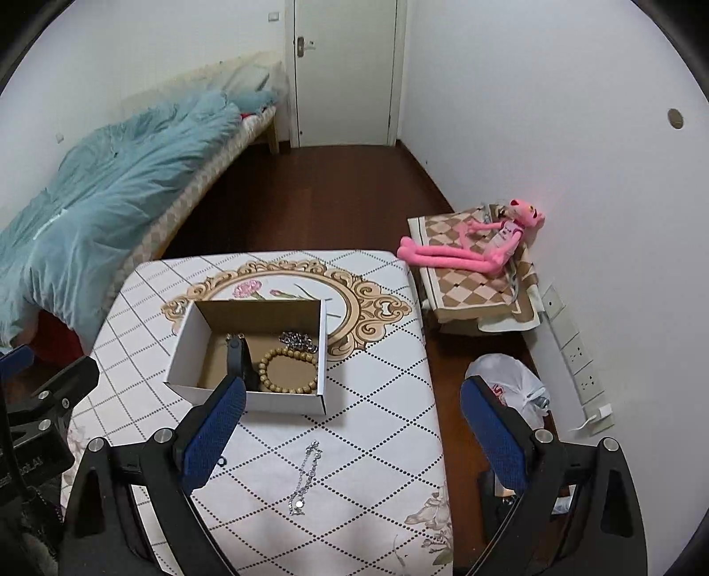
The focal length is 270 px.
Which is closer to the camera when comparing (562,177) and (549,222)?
(562,177)

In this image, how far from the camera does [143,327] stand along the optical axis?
0.366 metres

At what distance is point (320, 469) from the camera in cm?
25.8

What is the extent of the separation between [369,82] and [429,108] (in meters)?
0.753

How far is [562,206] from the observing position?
560mm

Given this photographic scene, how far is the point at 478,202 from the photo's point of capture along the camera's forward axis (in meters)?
1.043

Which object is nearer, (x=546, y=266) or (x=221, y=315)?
(x=221, y=315)

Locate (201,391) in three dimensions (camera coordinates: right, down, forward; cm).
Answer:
(-15.8, 9.4, 24.5)

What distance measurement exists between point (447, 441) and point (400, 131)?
2369 mm

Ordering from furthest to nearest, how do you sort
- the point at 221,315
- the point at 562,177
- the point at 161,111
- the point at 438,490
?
the point at 161,111 → the point at 562,177 → the point at 221,315 → the point at 438,490

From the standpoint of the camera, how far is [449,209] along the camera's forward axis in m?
1.351

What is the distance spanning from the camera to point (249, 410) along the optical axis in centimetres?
29.3

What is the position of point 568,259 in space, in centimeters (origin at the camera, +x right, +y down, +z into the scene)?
(59.0, -11.5, 56.7)

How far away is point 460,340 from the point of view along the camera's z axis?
893 millimetres

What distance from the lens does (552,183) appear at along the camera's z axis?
22.69 inches

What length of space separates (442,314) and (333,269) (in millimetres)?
384

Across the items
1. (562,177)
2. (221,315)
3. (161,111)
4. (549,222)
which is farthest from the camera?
(161,111)

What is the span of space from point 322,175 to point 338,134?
0.712 meters

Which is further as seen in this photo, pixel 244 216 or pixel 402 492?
pixel 244 216

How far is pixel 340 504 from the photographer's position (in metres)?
0.232

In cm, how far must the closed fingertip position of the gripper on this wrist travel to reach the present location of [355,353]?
23.1

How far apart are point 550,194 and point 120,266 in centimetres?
113.0

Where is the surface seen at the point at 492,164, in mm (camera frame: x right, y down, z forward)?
(550, -539, 878)

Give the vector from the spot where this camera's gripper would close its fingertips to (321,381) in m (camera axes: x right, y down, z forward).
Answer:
(-0.031, 0.041, 0.127)

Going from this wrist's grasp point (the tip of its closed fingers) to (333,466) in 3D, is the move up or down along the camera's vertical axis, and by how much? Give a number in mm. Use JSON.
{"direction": "down", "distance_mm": 145}

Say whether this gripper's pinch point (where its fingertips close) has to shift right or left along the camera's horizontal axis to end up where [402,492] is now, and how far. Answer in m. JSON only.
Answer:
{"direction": "right", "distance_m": 0.053}

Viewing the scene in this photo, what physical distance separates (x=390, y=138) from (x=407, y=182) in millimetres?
804
